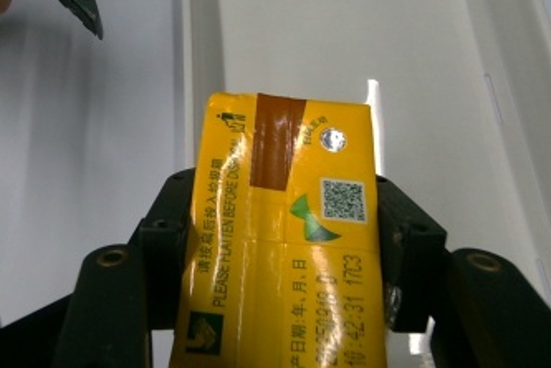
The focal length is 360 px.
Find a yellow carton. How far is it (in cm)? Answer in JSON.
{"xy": [282, 307], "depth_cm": 6.9}
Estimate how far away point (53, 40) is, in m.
0.273
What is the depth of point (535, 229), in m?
0.202
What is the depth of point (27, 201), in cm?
23.8
